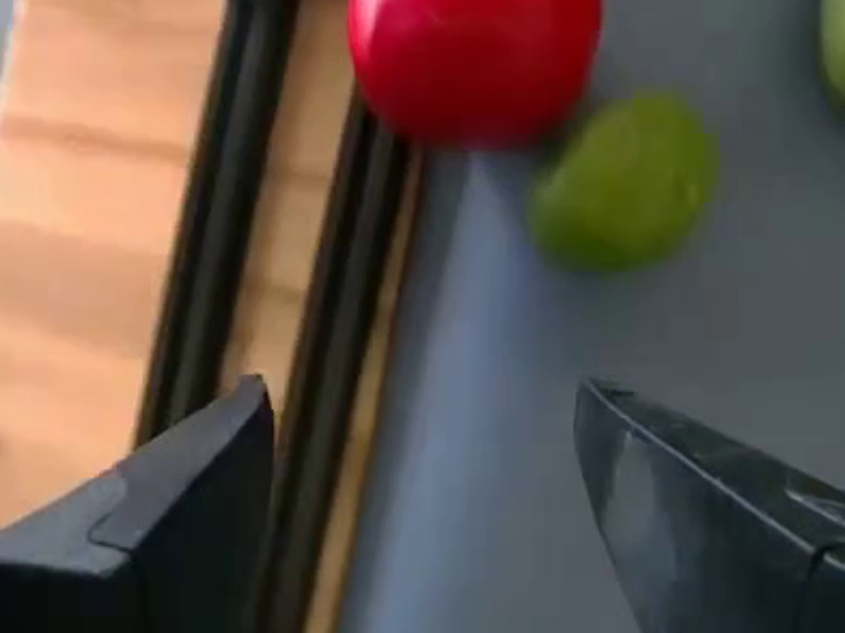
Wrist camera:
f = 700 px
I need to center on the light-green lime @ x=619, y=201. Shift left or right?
Pretty sure it's right.
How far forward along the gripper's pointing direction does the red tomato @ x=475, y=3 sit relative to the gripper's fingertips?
8.4 cm along the approach axis.
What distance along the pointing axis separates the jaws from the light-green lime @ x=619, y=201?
7.4 cm in the pointing direction.
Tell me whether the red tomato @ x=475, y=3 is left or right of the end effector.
Easy: right.
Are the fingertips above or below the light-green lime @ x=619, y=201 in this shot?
The fingertips appear below the light-green lime @ x=619, y=201 in the shot.
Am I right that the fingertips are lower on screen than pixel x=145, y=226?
Yes.
